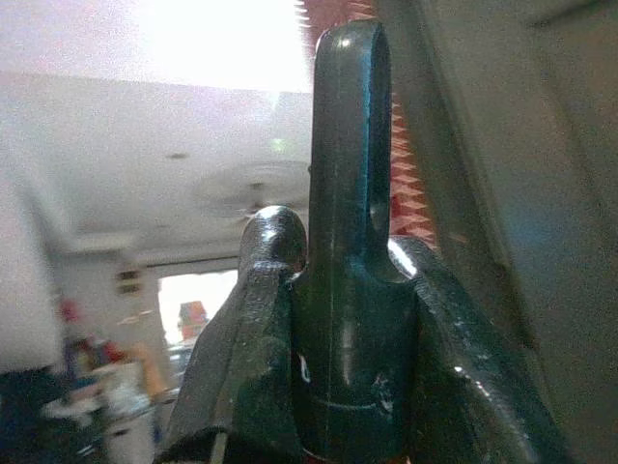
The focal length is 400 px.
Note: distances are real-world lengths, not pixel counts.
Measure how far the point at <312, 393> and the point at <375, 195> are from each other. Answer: About 3.4 cm.
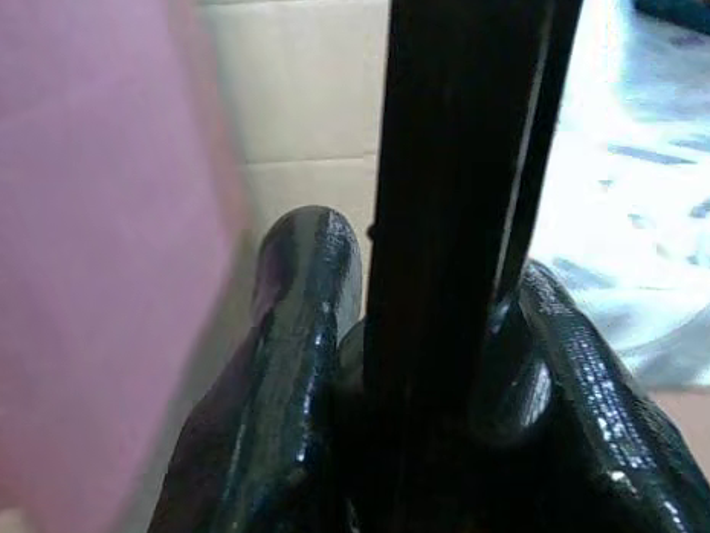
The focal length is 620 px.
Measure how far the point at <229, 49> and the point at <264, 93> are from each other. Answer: About 7.7 cm.
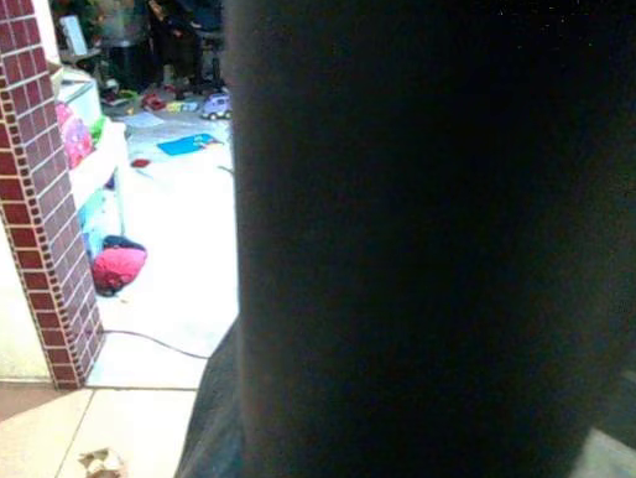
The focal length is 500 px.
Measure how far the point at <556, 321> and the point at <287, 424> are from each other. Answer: About 3.9 cm.
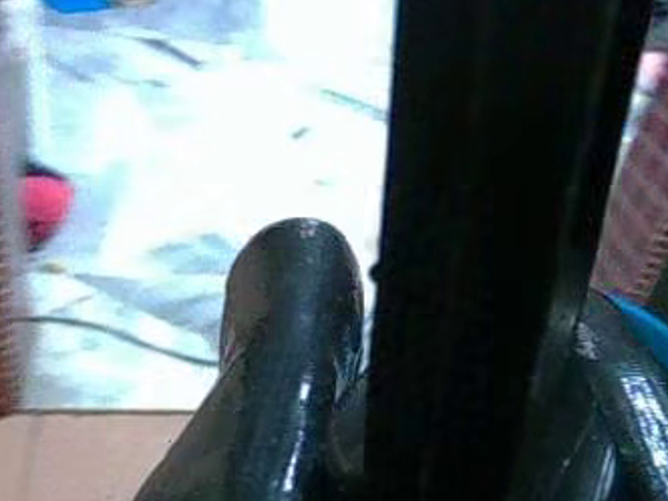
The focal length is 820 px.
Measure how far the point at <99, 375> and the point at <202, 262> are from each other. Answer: About 30.8 cm.
